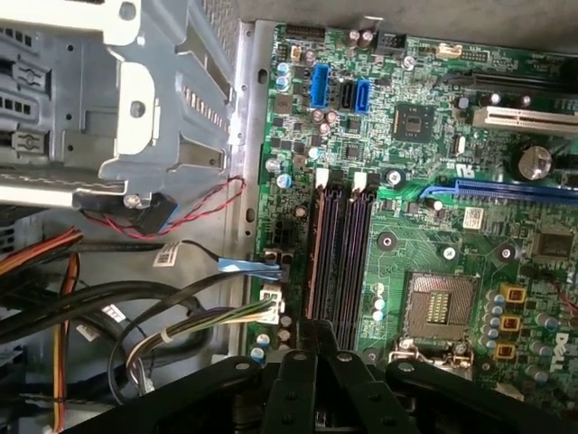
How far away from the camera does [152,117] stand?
0.226ft

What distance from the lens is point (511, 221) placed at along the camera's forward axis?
21.8 cm

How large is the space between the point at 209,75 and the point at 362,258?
131mm

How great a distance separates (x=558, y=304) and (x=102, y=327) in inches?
10.90

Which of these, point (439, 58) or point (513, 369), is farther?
point (513, 369)

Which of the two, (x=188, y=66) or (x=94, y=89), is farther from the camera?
(x=94, y=89)

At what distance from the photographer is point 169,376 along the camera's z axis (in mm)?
238

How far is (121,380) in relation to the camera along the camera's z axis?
19.7cm

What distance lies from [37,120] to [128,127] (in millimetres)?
181

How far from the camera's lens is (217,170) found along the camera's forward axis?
0.588ft

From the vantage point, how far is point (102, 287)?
0.589ft

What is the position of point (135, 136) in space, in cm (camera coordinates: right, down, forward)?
(-3.0, -1.7, 6.9)

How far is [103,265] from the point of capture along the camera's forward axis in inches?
9.01

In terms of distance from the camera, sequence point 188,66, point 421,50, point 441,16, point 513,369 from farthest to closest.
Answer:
point 513,369, point 421,50, point 441,16, point 188,66

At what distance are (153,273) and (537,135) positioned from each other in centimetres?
25.2

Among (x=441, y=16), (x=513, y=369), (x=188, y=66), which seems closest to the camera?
(x=188, y=66)

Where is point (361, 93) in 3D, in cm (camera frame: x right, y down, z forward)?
(4.0, -7.1, 19.9)

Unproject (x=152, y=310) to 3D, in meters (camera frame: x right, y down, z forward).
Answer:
(-0.072, 0.047, 0.185)

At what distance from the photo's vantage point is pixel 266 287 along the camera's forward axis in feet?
0.665

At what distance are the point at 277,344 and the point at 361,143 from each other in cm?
13.1

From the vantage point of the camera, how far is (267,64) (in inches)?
8.41

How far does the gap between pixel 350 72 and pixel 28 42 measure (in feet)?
0.588

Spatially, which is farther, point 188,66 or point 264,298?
point 264,298
